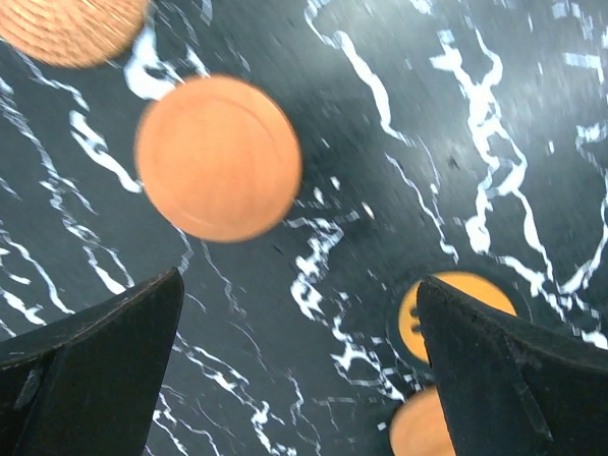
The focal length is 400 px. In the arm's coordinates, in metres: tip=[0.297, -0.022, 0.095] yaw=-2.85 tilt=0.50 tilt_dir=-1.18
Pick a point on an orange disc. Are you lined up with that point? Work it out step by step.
Orange disc: pixel (218, 151)
Where the gripper would land: (308, 210)
Offset right in the picture ≈ -0.048 m
Offset up in the picture ≈ 0.034 m
Picture right, in the arm's axes = (cos(yaw), sin(yaw)) = (cos(-2.85), sin(-2.85)) = (-0.958, -0.287)
Picture up, in the arm's axes = (-sin(yaw), cos(yaw)) = (0.287, -0.958)
Move = offset right × picture right + offset up × picture up = -0.048 × (-0.958, -0.287) + 0.034 × (0.287, -0.958) = (0.056, -0.019) m
Goal = tip + move = (0.297, -0.022) + (0.056, -0.019) = (0.353, -0.041) m
Length of the move = √(0.056² + (-0.019)²) = 0.059 m
Lined up (within 0.02 m)? 0.059 ≥ 0.02, so no
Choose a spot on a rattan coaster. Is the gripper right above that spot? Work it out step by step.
Rattan coaster: pixel (66, 24)
Where the gripper would land: (308, 210)
Offset right in the picture ≈ -0.121 m
Offset up in the picture ≈ 0.096 m
Picture right, in the arm's axes = (cos(yaw), sin(yaw)) = (cos(-2.85), sin(-2.85)) = (-0.958, -0.287)
Picture up, in the arm's axes = (-sin(yaw), cos(yaw)) = (0.287, -0.958)
Move = offset right × picture right + offset up × picture up = -0.121 × (-0.958, -0.287) + 0.096 × (0.287, -0.958) = (0.143, -0.057) m
Goal = tip + move = (0.297, -0.022) + (0.143, -0.057) = (0.440, -0.079) m
Length of the move = √(0.143² + (-0.057)²) = 0.154 m
Lined up (within 0.02 m)? 0.154 ≥ 0.02, so no
